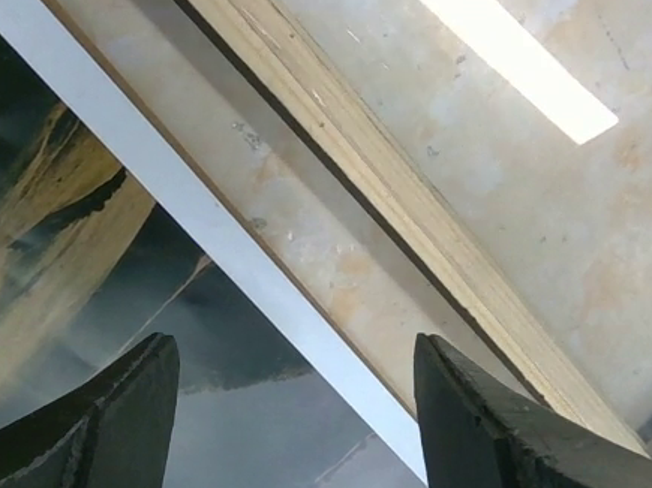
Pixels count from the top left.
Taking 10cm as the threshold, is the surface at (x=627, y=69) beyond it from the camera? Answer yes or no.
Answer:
yes
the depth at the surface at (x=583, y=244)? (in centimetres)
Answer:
23.3cm
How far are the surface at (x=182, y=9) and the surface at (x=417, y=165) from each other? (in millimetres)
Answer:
83mm
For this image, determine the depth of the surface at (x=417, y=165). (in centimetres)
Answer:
20.4cm
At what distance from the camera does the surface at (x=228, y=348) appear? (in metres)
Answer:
0.197m
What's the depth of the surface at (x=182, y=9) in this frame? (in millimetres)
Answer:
171mm
